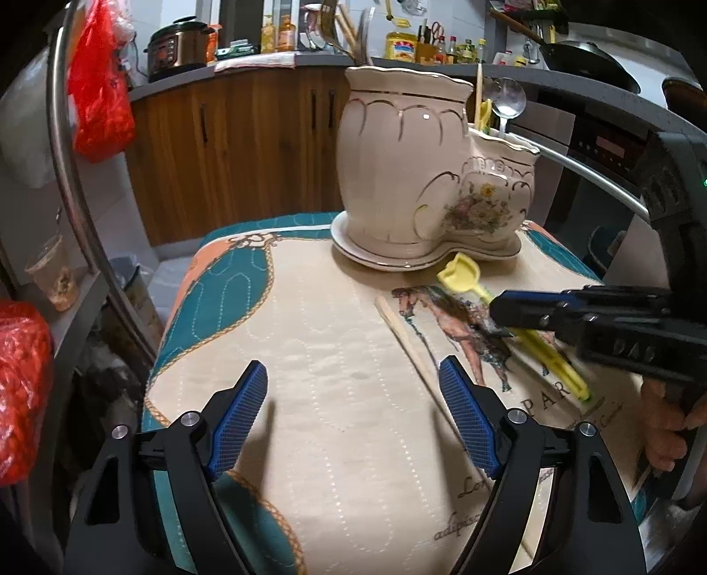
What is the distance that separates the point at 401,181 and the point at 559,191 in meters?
0.525

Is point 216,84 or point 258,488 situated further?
point 216,84

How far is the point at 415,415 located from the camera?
0.132m

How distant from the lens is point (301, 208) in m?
1.083

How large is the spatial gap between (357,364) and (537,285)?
192 mm

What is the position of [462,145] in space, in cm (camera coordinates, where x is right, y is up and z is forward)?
(6.9, 9.4, 14.6)

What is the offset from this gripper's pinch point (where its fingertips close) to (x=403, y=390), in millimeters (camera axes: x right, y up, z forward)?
(28, -19, 13)

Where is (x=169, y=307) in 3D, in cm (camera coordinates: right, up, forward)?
(-70.2, -5.4, 86.1)

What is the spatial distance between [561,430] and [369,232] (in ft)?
0.560

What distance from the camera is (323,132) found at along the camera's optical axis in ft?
2.893

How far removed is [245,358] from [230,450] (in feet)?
0.273

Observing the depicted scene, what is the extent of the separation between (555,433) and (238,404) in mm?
111

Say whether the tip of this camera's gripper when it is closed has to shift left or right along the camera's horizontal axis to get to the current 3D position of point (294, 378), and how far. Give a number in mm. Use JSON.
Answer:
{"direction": "left", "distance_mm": 33}

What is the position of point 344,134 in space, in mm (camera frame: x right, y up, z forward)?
(-6, 103, 157)

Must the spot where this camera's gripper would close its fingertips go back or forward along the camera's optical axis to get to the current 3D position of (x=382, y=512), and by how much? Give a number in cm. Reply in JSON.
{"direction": "back", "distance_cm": 3.8}

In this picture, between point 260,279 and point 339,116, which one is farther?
point 339,116

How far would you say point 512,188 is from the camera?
0.171 metres

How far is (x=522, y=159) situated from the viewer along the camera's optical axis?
159 mm

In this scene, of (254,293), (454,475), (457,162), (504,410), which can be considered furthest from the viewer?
(254,293)

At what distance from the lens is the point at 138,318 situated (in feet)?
1.249

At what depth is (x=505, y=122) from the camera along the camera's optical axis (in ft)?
0.654

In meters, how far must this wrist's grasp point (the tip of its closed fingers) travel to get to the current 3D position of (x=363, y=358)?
0.029

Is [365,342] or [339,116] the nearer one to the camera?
[365,342]

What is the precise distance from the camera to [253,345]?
158 mm

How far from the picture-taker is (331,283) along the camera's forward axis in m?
0.206

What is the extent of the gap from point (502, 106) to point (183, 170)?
1058 mm

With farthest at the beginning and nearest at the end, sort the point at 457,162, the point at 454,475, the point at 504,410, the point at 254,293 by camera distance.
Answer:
the point at 254,293, the point at 457,162, the point at 454,475, the point at 504,410
